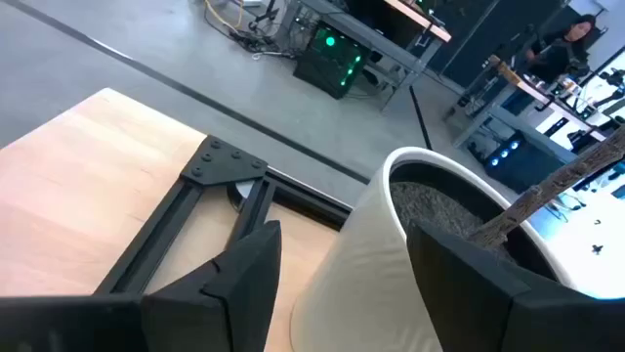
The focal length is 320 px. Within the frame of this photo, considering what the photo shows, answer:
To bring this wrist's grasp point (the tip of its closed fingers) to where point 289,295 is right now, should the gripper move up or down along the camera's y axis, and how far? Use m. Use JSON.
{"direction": "down", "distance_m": 0.071}

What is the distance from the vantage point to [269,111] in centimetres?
211.1

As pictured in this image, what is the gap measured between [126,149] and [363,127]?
8.169 feet

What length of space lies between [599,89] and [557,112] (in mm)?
466

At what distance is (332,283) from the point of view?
171mm

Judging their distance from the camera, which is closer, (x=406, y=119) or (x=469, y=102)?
(x=406, y=119)

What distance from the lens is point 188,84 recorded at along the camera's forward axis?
1.903m

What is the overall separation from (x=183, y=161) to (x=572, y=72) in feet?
11.505

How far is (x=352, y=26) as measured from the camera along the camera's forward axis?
8.113 ft

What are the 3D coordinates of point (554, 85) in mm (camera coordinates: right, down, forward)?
(2147, -839, 2810)

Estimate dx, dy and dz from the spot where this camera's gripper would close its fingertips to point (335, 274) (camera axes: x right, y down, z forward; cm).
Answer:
(0.1, 3.2, 6.0)

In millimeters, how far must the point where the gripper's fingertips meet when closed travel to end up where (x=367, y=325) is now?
63

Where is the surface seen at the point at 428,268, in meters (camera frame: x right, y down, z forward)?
(0.033, 0.026, 0.091)

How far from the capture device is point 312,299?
196 millimetres

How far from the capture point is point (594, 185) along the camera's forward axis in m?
3.585

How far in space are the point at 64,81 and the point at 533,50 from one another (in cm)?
360.7

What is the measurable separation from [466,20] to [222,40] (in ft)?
10.489

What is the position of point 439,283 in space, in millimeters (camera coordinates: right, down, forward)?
(33, 28, 84)

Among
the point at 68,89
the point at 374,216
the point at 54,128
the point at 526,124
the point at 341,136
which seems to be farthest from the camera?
the point at 526,124

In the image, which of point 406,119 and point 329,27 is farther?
point 406,119

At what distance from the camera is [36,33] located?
5.229ft

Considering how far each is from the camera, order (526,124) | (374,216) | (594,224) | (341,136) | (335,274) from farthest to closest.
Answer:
(594,224), (526,124), (341,136), (335,274), (374,216)

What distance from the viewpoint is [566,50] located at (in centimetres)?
270.9

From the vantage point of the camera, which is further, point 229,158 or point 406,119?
point 406,119

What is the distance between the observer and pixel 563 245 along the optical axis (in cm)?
274.2

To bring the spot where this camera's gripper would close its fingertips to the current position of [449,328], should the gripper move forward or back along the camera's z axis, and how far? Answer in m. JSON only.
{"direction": "back", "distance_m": 0.029}

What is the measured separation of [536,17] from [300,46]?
10.163 ft
